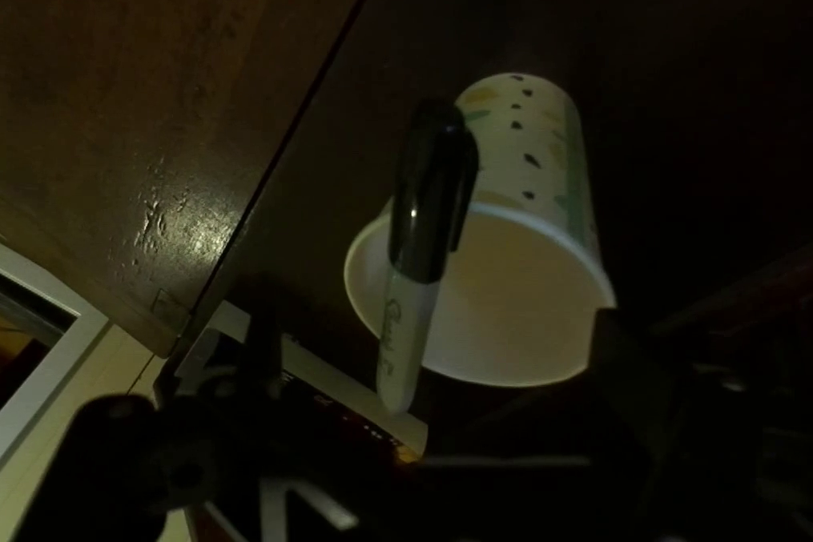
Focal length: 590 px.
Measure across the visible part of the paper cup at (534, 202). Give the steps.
Real span ≈ 12.4 cm
Edges: (511, 386), (550, 83)
Span in the image = √((550 − 511)² + (386 − 83)²) = 305 px
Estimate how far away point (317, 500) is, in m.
0.09
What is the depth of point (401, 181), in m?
0.15
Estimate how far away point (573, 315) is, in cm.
19.1
